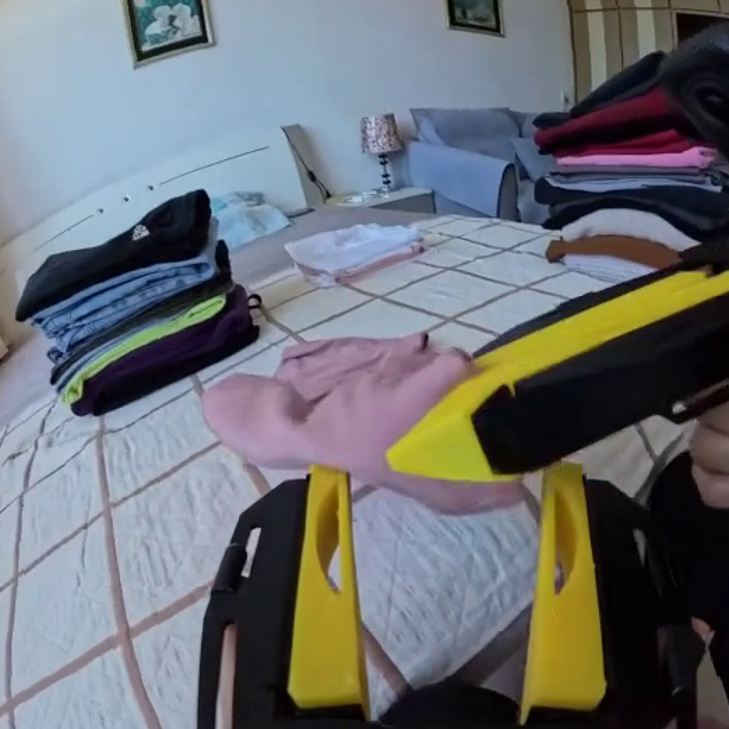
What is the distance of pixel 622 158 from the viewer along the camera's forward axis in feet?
1.74

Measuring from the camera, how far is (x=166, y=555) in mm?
324

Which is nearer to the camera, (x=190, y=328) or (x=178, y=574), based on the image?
(x=178, y=574)

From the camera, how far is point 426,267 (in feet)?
2.79

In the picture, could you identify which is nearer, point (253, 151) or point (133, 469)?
point (133, 469)

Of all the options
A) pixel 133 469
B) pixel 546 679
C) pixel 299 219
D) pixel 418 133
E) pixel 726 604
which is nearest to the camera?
pixel 546 679

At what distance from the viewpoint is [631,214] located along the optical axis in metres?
0.57

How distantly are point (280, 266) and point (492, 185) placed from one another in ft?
4.33

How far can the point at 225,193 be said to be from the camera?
6.722 feet

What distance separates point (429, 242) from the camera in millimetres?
1031

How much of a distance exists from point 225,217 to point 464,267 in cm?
140.9

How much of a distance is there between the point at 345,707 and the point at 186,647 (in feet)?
0.93

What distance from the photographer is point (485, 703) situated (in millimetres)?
183

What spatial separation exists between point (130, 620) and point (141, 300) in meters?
0.51

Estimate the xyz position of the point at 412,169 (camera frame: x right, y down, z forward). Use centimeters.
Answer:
(25.9, -124.2, 237.0)

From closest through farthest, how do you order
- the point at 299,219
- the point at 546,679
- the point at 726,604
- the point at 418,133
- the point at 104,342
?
1. the point at 546,679
2. the point at 726,604
3. the point at 104,342
4. the point at 299,219
5. the point at 418,133

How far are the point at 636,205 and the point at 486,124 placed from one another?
238.4 cm

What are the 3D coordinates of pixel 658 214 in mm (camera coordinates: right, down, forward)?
(471, -287, 529)

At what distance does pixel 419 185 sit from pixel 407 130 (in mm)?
421

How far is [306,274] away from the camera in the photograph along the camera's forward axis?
94.5cm

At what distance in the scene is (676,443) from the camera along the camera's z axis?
0.38 m

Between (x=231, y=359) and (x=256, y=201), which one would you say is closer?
(x=231, y=359)

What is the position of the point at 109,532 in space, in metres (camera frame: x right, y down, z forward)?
(-0.299, 0.168, 0.371)
